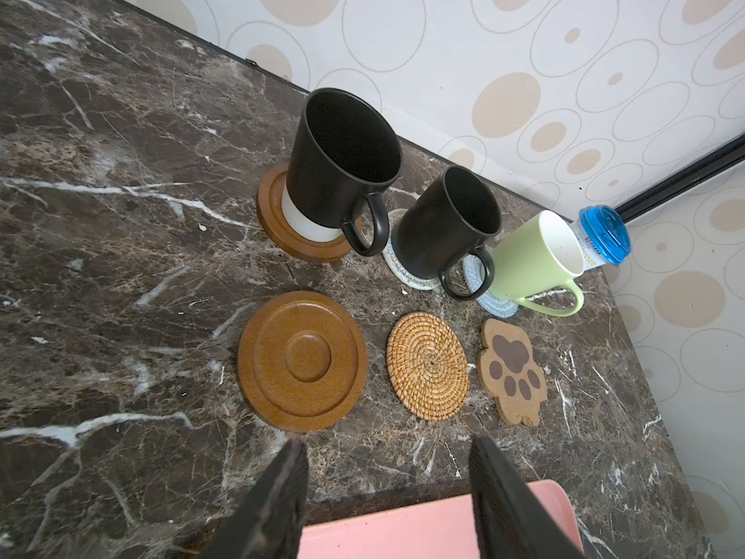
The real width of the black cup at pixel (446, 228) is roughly 10.3 cm.
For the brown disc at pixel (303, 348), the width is 10.6 cm.
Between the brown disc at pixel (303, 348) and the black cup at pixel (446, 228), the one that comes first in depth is the brown disc.
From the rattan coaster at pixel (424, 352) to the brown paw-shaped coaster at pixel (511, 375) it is 13.1 cm.
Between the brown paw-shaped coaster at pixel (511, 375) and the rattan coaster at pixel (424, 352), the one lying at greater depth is the brown paw-shaped coaster.
